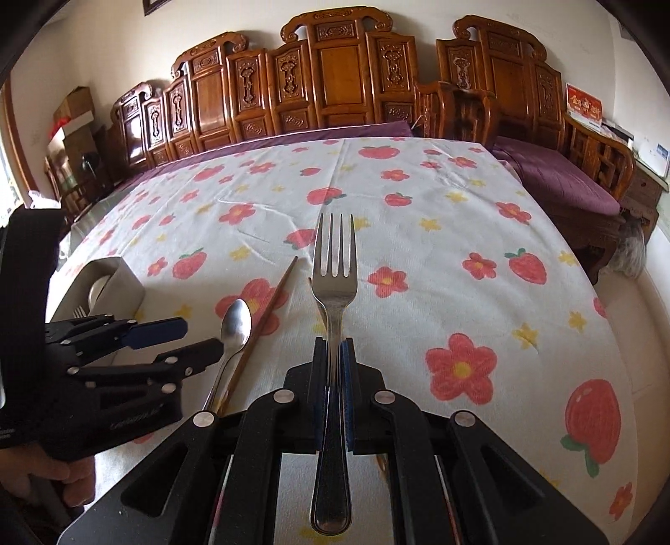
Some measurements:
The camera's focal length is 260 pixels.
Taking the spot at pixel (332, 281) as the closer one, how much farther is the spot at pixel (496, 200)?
Approximately 0.148 m
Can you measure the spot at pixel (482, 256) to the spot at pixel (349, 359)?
Approximately 0.200 m
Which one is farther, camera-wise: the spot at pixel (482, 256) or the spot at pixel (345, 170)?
The spot at pixel (345, 170)
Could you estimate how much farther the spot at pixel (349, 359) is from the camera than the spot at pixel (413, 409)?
Approximately 0.031 m
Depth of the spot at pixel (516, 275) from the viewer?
Approximately 0.207 m
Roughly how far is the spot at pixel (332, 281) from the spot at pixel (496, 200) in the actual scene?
Approximately 0.297 m
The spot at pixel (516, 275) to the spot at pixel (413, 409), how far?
Approximately 0.210 m
